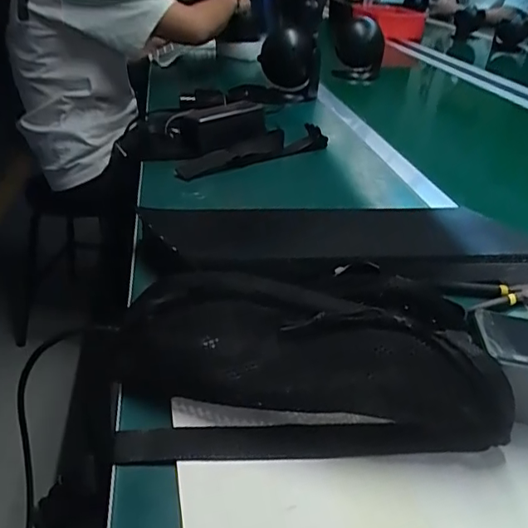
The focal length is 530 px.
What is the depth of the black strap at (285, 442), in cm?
32.3
